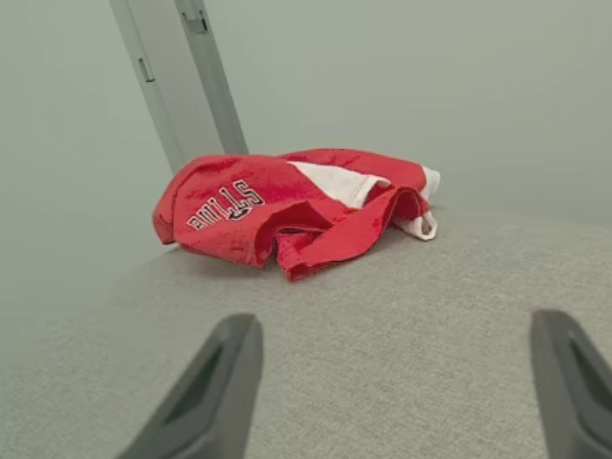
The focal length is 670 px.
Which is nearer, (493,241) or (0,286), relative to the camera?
(493,241)

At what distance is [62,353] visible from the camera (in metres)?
0.47

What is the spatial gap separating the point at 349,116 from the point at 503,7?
0.875ft

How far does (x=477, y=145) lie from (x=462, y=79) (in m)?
0.08

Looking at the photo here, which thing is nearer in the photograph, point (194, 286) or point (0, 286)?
point (194, 286)

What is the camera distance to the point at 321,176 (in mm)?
539

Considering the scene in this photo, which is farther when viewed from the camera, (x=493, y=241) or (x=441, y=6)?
(x=441, y=6)

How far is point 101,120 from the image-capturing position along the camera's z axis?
950 millimetres

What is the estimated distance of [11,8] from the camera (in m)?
0.86

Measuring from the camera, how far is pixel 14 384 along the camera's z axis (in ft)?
1.47

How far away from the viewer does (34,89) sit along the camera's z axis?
883 mm

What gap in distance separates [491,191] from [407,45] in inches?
7.87

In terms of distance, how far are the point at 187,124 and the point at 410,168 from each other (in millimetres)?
577

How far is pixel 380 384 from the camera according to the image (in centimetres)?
32.8

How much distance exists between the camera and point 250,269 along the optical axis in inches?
20.09

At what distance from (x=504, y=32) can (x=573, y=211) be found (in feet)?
0.69

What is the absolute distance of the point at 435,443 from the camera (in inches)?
10.95

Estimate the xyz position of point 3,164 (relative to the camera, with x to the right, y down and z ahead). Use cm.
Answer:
(-36.5, -7.7, 86.0)

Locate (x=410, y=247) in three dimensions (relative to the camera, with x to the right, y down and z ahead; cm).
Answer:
(7.3, 1.3, 46.7)

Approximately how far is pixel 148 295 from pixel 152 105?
1.783ft

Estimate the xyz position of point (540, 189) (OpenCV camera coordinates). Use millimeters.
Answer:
(269, -46, 758)
